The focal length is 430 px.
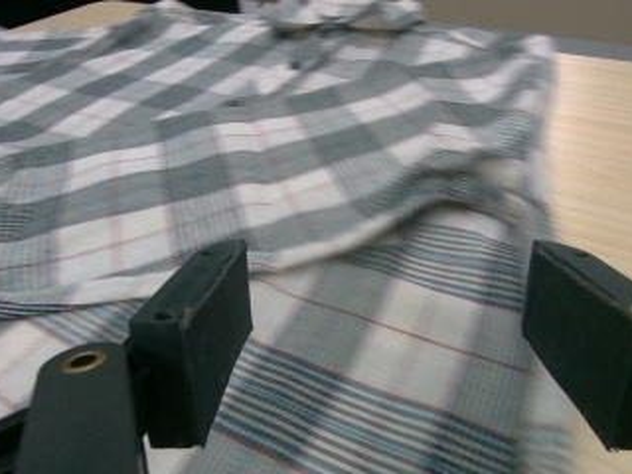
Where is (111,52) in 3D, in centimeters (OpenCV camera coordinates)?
(-20.5, -18.6, 44.6)

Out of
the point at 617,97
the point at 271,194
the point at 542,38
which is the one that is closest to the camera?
the point at 271,194

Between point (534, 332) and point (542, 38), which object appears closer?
point (534, 332)

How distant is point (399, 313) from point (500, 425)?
0.06m

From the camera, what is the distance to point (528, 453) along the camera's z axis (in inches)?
5.38

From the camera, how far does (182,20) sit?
1.637 ft

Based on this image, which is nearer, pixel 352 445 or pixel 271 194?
pixel 352 445

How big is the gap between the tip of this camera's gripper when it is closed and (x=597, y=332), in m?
0.05

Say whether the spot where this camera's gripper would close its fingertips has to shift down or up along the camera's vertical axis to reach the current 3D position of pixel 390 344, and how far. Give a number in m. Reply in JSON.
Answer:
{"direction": "down", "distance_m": 0.037}

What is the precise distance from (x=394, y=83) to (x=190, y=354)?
1.006 feet

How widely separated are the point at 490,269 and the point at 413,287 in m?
0.04

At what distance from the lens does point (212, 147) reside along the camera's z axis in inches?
10.93

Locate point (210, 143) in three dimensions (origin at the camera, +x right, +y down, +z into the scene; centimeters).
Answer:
(-6.7, -6.0, 28.0)

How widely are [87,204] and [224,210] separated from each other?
0.256ft

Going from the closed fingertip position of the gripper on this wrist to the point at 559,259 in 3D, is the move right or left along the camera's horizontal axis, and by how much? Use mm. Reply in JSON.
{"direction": "right", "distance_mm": 32}

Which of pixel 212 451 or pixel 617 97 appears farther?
pixel 617 97

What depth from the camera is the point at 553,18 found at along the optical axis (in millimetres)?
1303

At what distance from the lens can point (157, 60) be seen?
16.67 inches

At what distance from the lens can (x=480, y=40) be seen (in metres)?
0.38

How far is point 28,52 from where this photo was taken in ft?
1.55

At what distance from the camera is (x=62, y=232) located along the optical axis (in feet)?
0.76

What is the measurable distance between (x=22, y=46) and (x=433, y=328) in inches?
21.19

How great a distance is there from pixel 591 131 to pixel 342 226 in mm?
194

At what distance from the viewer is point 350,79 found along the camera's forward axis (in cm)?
35.2

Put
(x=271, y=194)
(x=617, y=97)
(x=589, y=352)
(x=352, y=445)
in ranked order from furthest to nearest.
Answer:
1. (x=617, y=97)
2. (x=271, y=194)
3. (x=352, y=445)
4. (x=589, y=352)

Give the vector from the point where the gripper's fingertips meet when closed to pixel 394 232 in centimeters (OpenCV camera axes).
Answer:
(2.2, -0.9, 10.1)

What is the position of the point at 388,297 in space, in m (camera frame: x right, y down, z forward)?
(0.032, 0.027, 0.188)
